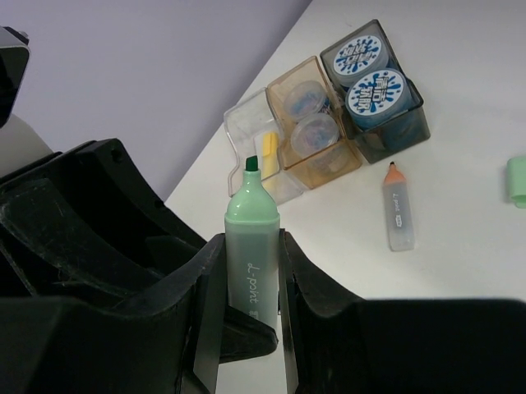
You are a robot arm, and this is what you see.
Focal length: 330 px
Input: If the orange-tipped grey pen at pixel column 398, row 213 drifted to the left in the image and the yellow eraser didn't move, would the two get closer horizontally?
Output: yes
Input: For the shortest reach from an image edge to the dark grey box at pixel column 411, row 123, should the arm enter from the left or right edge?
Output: right
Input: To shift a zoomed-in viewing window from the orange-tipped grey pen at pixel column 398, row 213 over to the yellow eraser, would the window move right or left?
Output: left
